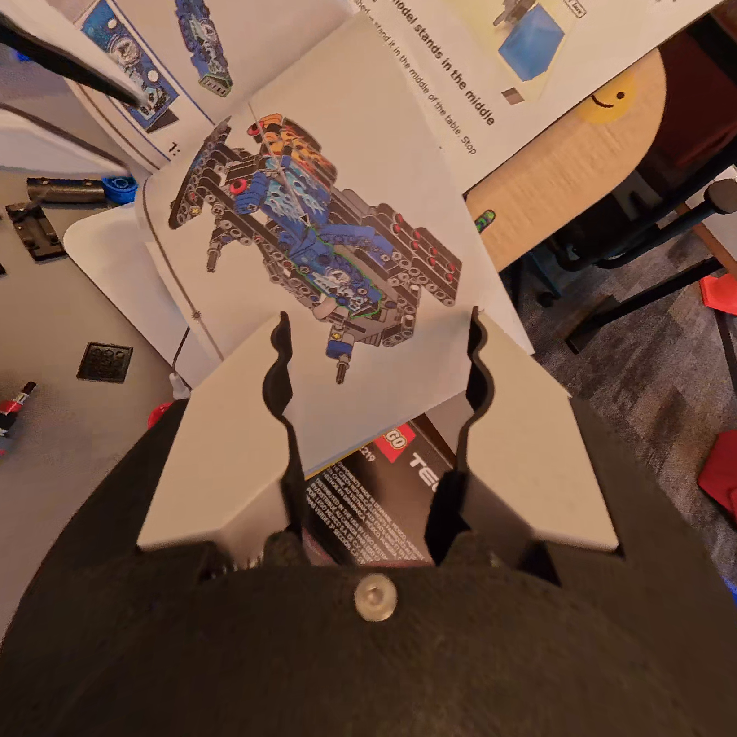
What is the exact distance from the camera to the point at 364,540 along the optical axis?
0.161 m

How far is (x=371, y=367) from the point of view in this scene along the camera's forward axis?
15.1 centimetres

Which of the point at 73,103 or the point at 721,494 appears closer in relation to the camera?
the point at 73,103

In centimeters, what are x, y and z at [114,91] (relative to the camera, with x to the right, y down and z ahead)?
(-8.6, -9.5, 12.0)

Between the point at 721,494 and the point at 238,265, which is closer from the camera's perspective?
the point at 238,265

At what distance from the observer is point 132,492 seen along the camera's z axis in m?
0.070

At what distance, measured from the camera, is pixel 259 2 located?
15.4cm

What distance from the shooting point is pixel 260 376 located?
3.79 inches

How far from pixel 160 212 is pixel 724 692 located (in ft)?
0.655

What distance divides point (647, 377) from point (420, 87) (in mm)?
2184

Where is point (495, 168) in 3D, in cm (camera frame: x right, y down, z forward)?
(5.9, -9.4, 16.1)

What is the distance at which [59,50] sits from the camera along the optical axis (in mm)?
106

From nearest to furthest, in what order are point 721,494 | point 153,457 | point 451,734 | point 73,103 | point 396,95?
point 451,734, point 153,457, point 396,95, point 73,103, point 721,494

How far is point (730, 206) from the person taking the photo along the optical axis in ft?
2.933

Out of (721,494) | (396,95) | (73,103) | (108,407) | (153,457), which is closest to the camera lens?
(153,457)

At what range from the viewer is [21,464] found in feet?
0.905

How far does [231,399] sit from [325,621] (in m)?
0.055

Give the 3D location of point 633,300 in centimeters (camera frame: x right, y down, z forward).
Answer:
(119.3, -30.8, 156.7)

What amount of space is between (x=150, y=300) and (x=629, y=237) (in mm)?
1169

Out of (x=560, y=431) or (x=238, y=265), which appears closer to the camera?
(x=560, y=431)

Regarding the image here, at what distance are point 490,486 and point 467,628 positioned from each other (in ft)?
0.086

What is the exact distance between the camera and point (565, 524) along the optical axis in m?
0.063

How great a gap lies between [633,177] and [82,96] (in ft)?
3.944
